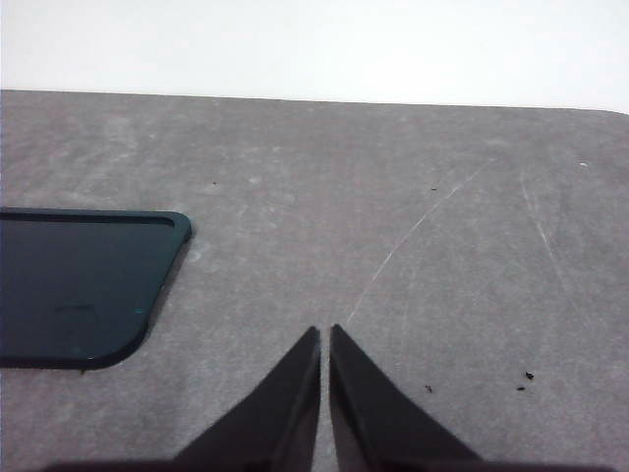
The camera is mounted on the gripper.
Less than 20 cm between the lens and the spot at pixel [147, 207]?
No

What's the range from the camera to the black tray located at [79, 285] in centimeters?
Roughly 30.6 cm from the viewpoint.

What's the distance from my viewpoint to the spot at pixel [173, 237] in centimeters?
It's about 35.4 cm away.

Range to the spot at pixel [365, 53] in centimeters?
Its depth is about 65.4 cm.

What's the z-distance of the spot at pixel [558, 182] from the camera in centimeters?
Its depth is about 48.5 cm.

At what distance from the camera does the spot at pixel [547, 431] appear in centimeters?
23.3 cm from the camera.

Depth to the spot at pixel [456, 221], please. Give it in centimeters.
Close to 40.7 cm.

